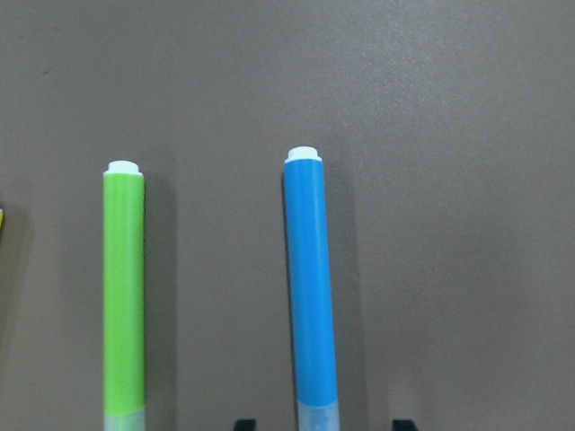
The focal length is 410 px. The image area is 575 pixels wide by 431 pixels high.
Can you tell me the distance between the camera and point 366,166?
17.4 centimetres

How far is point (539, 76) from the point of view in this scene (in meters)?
0.173

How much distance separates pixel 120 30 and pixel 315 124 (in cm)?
9.8

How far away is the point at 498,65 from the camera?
6.88 inches

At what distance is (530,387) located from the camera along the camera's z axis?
0.530 feet

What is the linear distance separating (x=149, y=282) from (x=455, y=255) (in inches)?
4.99

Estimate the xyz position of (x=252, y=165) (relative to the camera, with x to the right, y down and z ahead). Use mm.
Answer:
(-15, -21, 176)

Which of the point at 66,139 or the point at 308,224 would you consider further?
the point at 66,139

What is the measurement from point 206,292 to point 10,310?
0.085 m

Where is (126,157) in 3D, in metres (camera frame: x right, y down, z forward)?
(-0.070, -0.025, 0.180)

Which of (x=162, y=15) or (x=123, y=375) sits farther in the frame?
(x=162, y=15)

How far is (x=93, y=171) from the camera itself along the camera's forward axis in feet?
0.590

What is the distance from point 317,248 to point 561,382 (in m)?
0.109

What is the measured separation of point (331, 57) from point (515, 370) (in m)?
0.148

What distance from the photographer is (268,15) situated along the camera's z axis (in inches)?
7.19

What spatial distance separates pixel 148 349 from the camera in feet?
0.561

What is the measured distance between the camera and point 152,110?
7.14 inches

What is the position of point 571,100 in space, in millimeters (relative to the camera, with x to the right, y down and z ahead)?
(118, -47, 171)

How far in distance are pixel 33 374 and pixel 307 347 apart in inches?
4.59

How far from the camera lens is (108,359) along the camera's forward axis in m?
0.159
